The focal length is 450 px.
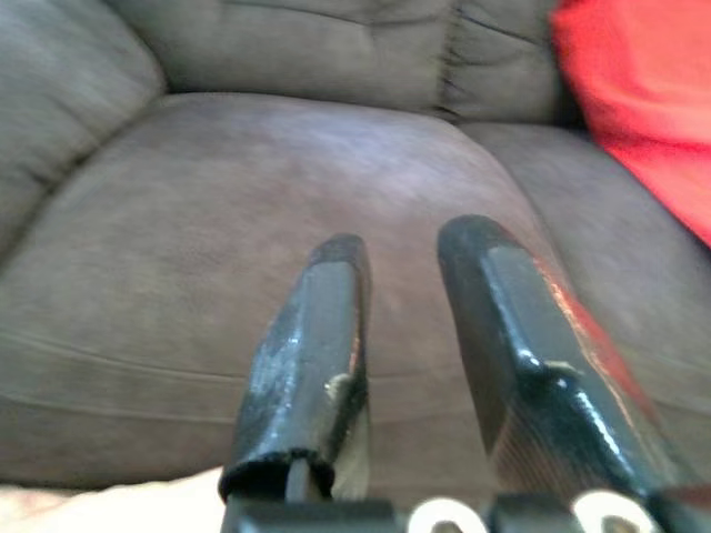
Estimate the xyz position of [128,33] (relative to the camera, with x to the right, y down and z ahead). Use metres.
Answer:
(-0.307, -0.306, 0.603)

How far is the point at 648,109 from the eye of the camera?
21.88 inches

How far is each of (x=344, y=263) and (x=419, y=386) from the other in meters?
0.29

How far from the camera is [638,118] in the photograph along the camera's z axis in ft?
1.84

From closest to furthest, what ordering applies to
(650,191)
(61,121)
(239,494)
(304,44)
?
(239,494) → (61,121) → (650,191) → (304,44)

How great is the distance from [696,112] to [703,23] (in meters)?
0.23

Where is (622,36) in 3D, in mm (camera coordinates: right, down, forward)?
(380, -314, 624)

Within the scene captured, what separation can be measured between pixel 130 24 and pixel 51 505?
0.58 meters

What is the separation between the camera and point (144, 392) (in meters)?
0.31

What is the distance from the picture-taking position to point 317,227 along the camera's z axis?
37.1 centimetres

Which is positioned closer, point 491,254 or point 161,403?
point 491,254

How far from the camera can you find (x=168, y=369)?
0.31 meters

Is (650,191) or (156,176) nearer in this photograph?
(156,176)

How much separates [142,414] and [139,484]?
0.236ft

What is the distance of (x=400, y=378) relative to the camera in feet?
1.12

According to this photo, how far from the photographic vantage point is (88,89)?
45.4 centimetres

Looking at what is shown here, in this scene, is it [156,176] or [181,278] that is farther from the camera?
[156,176]

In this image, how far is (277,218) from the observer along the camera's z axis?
372 millimetres

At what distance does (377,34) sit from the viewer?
0.68m

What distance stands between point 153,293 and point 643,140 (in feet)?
1.92

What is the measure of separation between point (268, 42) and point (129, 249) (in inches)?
17.29

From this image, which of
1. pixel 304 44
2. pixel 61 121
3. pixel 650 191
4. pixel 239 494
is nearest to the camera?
pixel 239 494

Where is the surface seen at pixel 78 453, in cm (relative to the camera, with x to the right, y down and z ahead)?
(-20.1, 14.3, 32.3)
